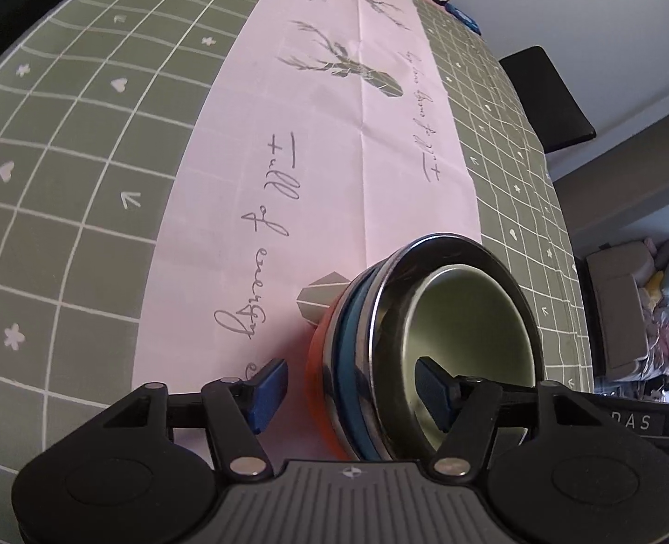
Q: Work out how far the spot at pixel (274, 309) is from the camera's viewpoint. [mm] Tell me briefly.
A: Looking through the camera, the spot at pixel (274, 309) is about 207 mm away.
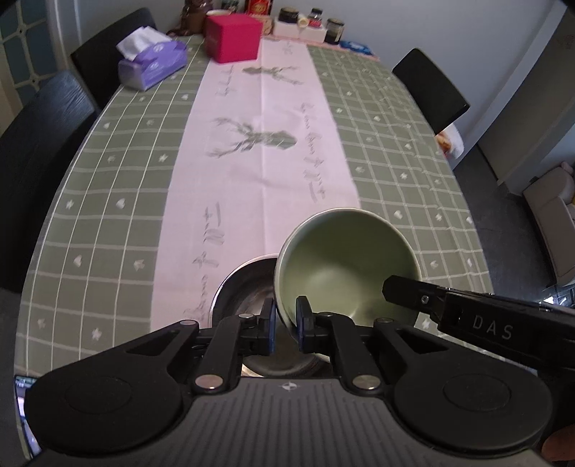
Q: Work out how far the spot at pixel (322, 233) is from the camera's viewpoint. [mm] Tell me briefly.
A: Looking through the camera, the spot at pixel (322, 233) is about 182 mm away.
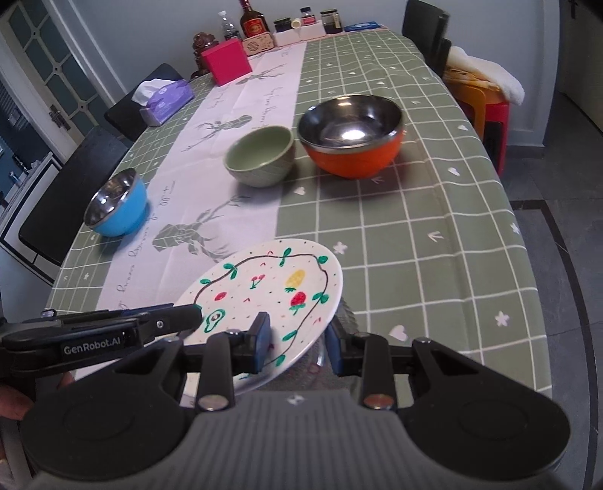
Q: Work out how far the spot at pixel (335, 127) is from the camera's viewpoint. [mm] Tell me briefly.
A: Looking through the camera, the spot at pixel (335, 127) is about 339 mm away.
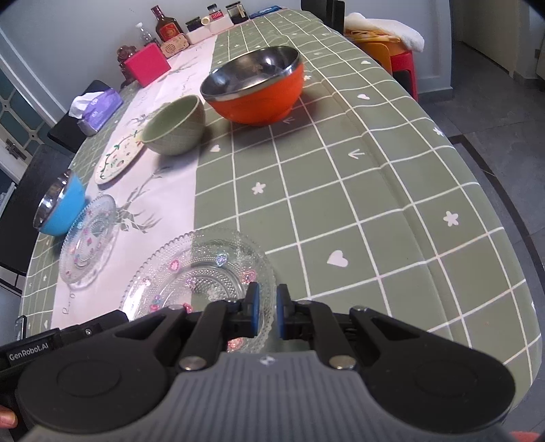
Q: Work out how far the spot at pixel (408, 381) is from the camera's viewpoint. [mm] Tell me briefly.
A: Looking through the camera, the spot at pixel (408, 381) is about 44 mm away.
